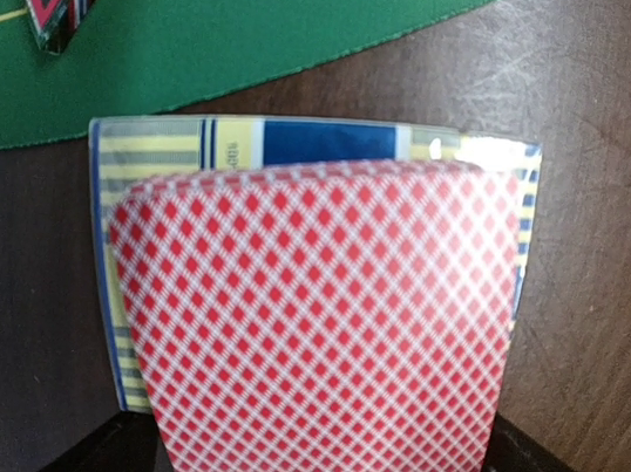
Tell me the distance between the point at x=183, y=29 and the blue-and-yellow card box at x=309, y=142. Use cm. 4.2
Tell me the distance between the point at x=352, y=55 and the point at x=119, y=146. Use cm. 5.4
Tell me the distance between the point at x=359, y=161 and the point at x=601, y=26. Use cm. 9.1
Tell me the distance between the point at x=156, y=26 and the point at x=226, y=36. Use cm. 1.7
Give me the range from the camera to the blue-and-yellow card box at x=309, y=142. Use cm. 6.8
the depth at the point at x=226, y=36? Use cm. 7.9
What distance separates the point at x=119, y=146 from the camera? Use cm. 6.6
